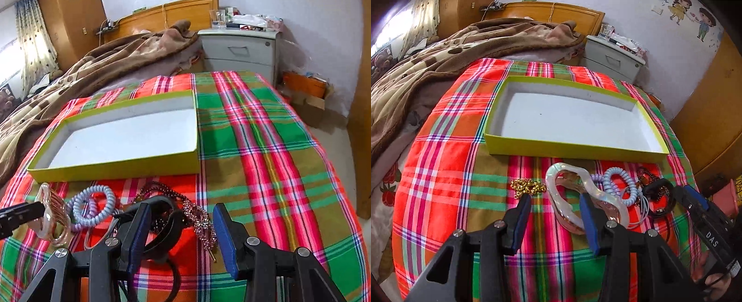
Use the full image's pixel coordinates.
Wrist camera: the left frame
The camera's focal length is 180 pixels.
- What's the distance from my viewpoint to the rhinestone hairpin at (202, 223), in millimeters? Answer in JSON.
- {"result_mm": 146}
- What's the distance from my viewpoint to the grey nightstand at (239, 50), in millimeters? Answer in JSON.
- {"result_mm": 750}
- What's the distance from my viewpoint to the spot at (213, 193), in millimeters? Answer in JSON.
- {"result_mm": 174}
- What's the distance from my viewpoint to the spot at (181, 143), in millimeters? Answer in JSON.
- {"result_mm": 233}
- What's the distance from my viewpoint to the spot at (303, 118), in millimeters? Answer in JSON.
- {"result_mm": 975}
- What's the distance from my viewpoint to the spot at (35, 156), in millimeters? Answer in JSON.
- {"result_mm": 226}
